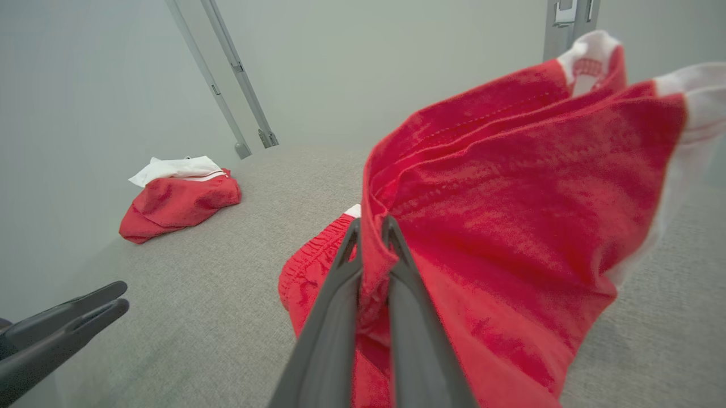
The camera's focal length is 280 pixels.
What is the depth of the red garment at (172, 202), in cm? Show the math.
Actual size ≈ 17.2 cm
Edges: (121, 220), (236, 181)
Size in pixels = √((236 − 121)² + (220 − 181)²) = 121 px
Depth = focal length × actual size / size in pixels = 280 × 17.2 / 121 = 39.8 cm
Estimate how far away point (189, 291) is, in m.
0.294
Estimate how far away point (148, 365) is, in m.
0.241
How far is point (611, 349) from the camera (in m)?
0.158
